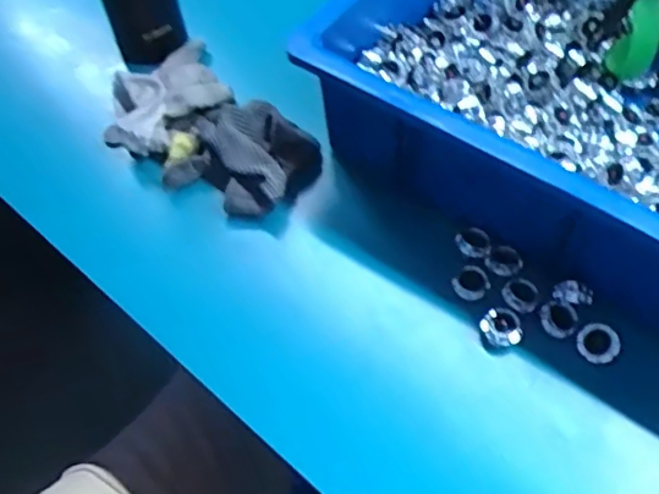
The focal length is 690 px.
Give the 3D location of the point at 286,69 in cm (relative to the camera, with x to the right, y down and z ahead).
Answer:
(-5.7, -23.8, 92.0)

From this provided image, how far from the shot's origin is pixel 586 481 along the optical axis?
0.419 meters

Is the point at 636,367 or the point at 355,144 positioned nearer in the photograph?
the point at 636,367

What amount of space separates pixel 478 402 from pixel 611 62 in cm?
29.1

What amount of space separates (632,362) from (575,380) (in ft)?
0.123

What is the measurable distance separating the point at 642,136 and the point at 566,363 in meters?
0.196

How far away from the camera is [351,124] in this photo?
1.591 feet

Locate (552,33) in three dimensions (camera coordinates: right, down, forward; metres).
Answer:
(0.184, -0.177, 0.567)

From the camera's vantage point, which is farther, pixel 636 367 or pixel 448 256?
pixel 448 256

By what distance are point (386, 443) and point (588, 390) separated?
0.137 m

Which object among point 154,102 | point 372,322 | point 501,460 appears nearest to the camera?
point 501,460

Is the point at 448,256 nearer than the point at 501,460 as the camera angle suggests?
No

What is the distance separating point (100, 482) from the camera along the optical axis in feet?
1.882

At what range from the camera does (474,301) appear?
472mm

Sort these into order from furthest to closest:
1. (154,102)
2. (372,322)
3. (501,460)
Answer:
(154,102), (372,322), (501,460)

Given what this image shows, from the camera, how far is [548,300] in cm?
46.5

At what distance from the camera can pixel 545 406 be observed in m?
0.444

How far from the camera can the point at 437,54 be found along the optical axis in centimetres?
55.1

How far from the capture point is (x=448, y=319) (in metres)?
0.474

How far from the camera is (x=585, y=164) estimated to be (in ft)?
1.603

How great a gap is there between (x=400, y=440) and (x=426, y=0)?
1.176 feet

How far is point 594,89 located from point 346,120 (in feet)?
0.664

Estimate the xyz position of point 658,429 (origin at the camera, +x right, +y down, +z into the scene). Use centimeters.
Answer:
(21.0, 11.7, 43.6)
